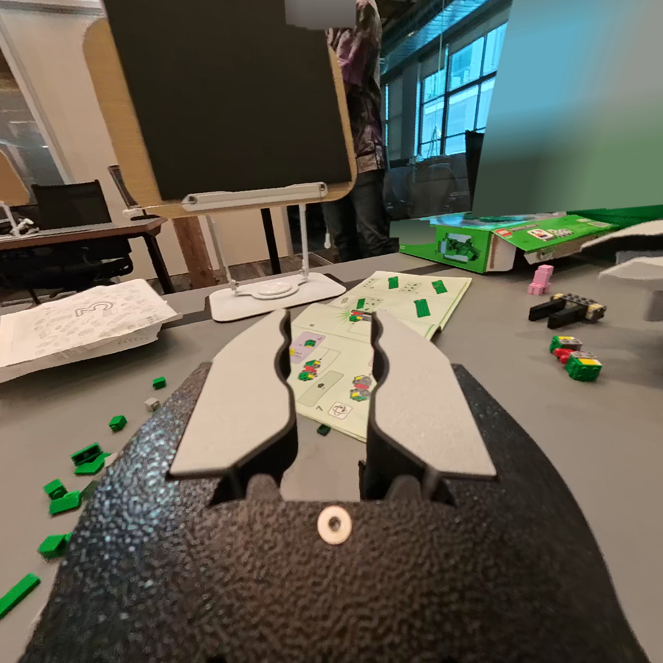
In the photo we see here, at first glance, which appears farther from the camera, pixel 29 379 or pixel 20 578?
pixel 29 379

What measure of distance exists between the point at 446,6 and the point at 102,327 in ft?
18.45

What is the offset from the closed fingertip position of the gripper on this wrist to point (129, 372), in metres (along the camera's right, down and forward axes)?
(-0.229, 0.055, 0.170)

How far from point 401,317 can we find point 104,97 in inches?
18.35

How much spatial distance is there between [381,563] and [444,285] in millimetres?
479

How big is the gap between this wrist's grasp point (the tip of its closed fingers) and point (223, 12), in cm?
50.3

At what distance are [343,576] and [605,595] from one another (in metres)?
0.04

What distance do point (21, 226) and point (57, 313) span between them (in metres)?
1.87

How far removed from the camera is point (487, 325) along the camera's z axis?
34.2 cm

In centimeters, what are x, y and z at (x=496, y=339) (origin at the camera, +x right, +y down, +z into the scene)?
(18.5, 0.9, 31.1)

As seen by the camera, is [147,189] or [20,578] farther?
[147,189]

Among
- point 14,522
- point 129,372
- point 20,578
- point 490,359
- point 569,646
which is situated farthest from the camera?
point 129,372

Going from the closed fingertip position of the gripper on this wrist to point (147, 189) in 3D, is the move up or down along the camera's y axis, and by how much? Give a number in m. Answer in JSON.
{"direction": "up", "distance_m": 0.181}

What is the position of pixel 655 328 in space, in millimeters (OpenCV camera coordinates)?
(352, -3, 302)

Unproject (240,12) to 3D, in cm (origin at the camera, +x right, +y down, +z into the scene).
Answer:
(-12.5, -44.0, 38.3)

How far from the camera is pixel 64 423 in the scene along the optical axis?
0.812 feet

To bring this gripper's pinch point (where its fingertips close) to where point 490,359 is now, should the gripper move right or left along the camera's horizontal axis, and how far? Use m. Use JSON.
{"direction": "right", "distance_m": 0.159}

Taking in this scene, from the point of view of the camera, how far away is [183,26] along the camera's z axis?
364 mm

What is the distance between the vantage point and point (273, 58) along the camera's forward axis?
40.3 centimetres

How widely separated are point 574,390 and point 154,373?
0.41m

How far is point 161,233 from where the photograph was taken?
129.65 inches

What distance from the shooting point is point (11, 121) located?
2.56 metres

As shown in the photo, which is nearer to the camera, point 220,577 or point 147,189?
point 220,577

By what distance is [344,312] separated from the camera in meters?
0.37

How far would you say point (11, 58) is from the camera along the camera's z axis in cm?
235.0

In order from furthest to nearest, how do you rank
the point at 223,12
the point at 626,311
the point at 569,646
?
the point at 223,12, the point at 626,311, the point at 569,646

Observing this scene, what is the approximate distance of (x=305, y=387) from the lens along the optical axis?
262 mm
